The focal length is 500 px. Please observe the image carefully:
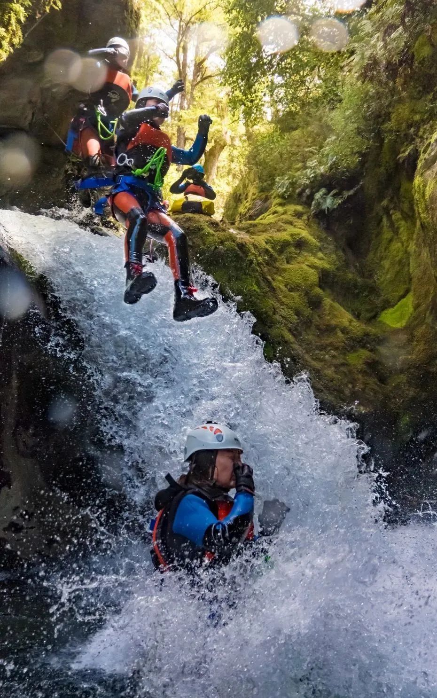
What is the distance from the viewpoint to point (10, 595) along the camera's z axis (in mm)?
3781

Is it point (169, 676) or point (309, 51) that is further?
point (309, 51)

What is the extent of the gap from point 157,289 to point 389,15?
17.4ft

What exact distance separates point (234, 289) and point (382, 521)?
3523 millimetres

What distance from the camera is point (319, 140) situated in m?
9.81

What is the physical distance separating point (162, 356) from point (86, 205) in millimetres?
2844

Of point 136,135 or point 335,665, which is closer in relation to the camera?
point 335,665

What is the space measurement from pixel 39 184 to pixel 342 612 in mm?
8056

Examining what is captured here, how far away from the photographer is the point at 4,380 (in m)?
4.51

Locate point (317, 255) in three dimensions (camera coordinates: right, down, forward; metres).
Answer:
(1.61, -1.51, 8.07)

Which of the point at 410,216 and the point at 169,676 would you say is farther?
the point at 410,216

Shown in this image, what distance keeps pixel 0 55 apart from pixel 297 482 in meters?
6.57

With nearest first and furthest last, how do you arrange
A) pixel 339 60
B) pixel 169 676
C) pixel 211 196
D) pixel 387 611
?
pixel 169 676 → pixel 387 611 → pixel 211 196 → pixel 339 60

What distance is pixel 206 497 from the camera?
3.24 metres

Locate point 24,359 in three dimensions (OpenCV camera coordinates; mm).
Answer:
(-1852, 103, 4750)

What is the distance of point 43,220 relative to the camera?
755cm

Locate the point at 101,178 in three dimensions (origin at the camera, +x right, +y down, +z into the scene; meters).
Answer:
(-1.31, -1.91, 5.59)

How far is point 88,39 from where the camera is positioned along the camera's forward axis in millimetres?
8617

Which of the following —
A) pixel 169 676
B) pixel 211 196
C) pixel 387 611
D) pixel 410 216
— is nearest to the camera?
pixel 169 676

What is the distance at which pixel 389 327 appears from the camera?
24.6ft

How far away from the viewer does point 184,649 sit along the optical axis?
3.05 metres

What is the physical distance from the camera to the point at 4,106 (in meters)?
8.02

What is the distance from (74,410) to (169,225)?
7.15 feet
